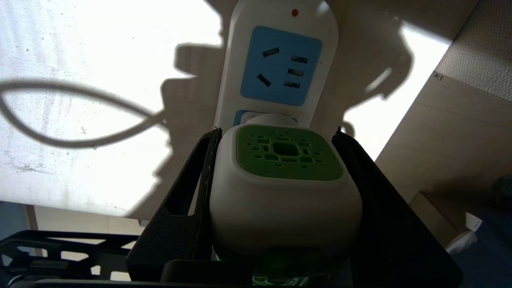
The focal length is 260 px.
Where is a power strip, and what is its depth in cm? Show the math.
Pixel: (283, 30)
Edge pixels: (225, 57), (327, 74)
Apparent span = √((327 − 225)² + (74 − 57)²) = 103 px
Actual span ≈ 4.8 cm
Depth = focal length × actual span ÷ apparent span = 260 × 4.8 ÷ 103 = 12.1 cm
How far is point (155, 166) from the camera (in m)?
0.195
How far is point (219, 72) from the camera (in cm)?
15.9
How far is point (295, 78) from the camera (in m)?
0.122
